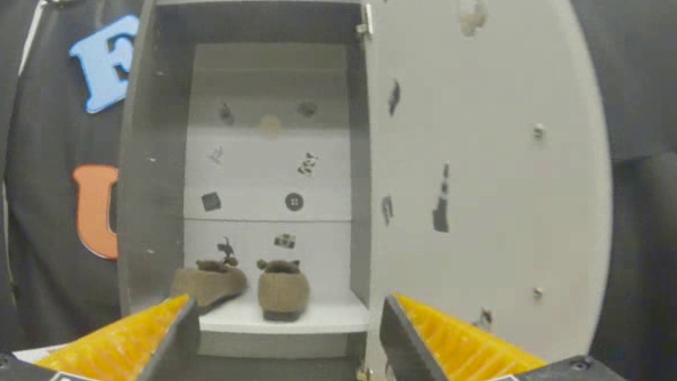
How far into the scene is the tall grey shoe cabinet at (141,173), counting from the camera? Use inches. 19.7 inches
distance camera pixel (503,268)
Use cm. 21.1 centimeters
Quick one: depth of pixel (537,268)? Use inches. 7.0 inches
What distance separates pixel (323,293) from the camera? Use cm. 69.7 centimeters
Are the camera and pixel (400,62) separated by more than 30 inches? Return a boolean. False
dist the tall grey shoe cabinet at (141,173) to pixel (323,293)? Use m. 0.422 meters
